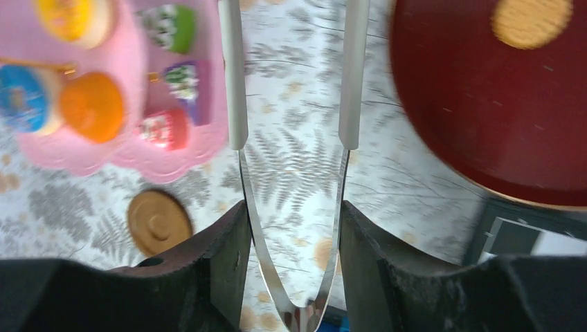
Of the two, the point at 353,35 and the point at 436,43, the one nearest the camera is the point at 353,35.
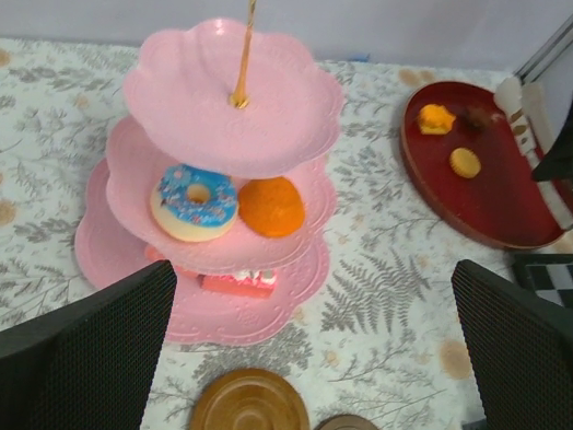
Of the two, the point at 561,359 and the point at 11,45, the one nearest the camera is the point at 561,359.
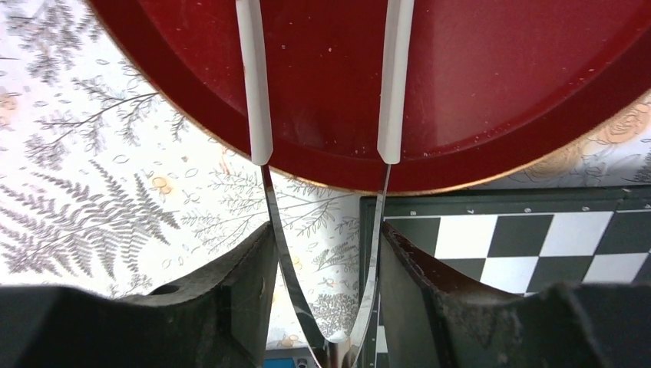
Of the two, the point at 65,60 and the point at 232,260, the one nearest the camera is the point at 232,260.
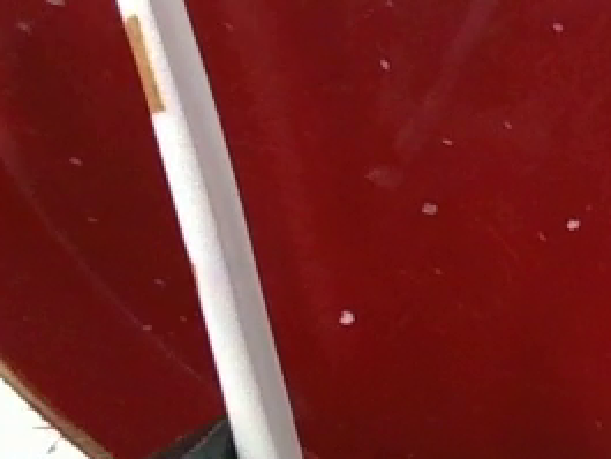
Of the two, the point at 291,247 and the point at 263,432, the one nearest the camera is the point at 263,432.
